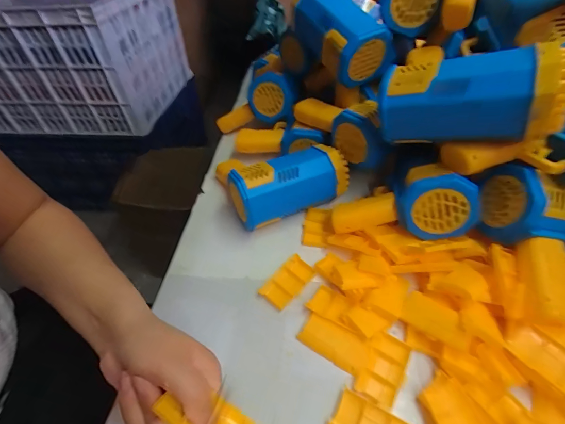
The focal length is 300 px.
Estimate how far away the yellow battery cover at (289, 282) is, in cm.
35.1
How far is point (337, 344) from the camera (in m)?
0.299
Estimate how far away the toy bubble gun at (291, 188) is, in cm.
41.2
